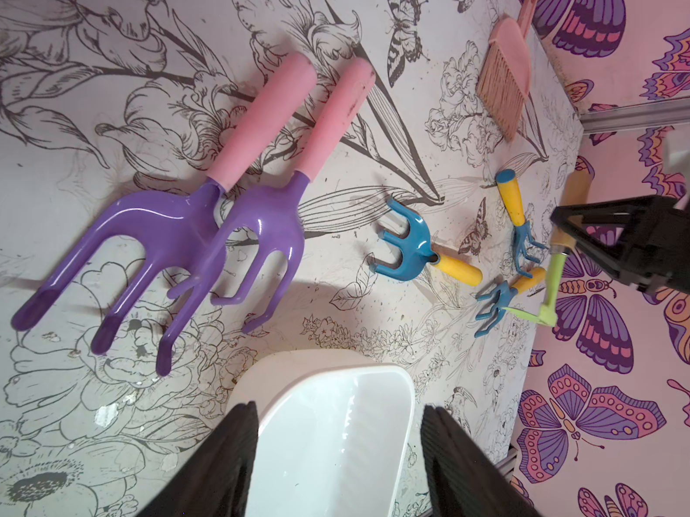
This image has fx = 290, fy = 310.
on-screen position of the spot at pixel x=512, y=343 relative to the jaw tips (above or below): above
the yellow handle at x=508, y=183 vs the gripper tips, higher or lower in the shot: higher
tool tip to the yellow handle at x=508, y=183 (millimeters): 415
